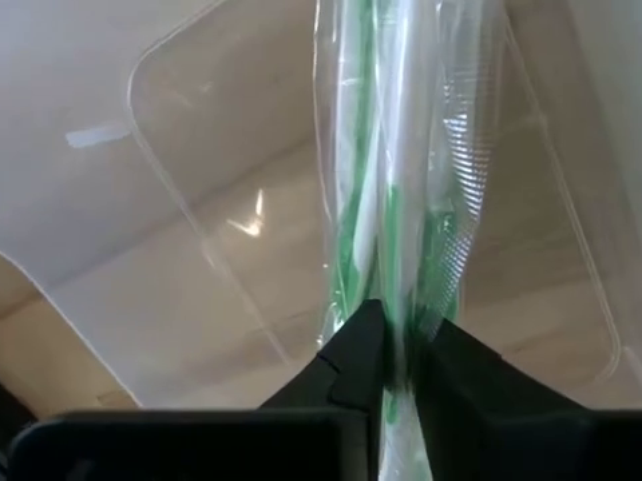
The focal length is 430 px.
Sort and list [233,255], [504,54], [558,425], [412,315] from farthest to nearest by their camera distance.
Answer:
1. [233,255]
2. [504,54]
3. [412,315]
4. [558,425]

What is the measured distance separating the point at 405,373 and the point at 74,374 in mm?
183

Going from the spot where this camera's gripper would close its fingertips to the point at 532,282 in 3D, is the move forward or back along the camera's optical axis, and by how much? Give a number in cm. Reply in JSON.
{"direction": "forward", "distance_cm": 3.1}

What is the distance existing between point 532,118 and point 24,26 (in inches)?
6.24

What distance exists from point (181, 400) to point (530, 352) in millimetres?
152

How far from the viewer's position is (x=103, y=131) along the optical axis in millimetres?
152

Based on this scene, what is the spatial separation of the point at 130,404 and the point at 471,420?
0.637ft

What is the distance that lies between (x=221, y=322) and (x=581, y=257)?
0.440 ft

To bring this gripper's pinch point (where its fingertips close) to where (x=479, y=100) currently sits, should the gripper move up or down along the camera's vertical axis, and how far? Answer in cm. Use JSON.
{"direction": "up", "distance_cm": 5.9}

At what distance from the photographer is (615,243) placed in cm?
12.7

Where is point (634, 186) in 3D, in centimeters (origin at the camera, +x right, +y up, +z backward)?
(9.1, 1.6, -11.8)

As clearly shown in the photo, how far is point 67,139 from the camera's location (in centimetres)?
15.7

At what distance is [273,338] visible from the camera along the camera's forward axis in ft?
0.57

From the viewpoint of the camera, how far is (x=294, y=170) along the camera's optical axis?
0.14 meters

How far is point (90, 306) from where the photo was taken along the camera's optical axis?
0.620ft

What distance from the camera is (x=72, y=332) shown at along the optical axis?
198 mm

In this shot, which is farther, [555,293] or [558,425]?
[555,293]

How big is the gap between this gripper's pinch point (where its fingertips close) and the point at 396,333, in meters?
0.02

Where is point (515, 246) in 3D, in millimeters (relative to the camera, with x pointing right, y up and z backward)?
(63, -2, -135)

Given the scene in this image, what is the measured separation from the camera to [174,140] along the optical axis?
0.486 ft

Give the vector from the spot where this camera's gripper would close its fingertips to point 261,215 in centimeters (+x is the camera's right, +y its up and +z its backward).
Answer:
(-3.9, 2.9, -4.4)

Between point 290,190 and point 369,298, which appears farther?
point 290,190

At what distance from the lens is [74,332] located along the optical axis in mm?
198

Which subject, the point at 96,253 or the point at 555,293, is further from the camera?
the point at 96,253

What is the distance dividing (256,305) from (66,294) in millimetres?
84

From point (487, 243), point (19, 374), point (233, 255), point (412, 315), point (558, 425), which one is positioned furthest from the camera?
point (19, 374)

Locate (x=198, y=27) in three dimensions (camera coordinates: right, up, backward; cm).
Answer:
(-3.6, 6.3, -13.1)
